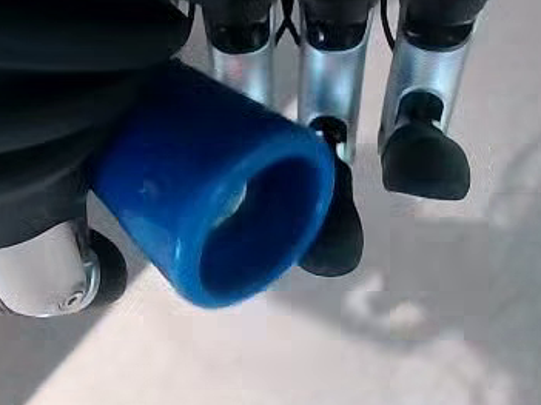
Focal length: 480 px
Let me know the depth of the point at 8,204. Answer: 78 millimetres
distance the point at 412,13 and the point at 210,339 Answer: 354 millimetres
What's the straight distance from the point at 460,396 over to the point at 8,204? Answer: 360 millimetres
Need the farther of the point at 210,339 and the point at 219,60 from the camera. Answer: the point at 210,339
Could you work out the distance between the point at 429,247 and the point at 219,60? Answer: 320 millimetres
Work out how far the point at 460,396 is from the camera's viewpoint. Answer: 354 millimetres
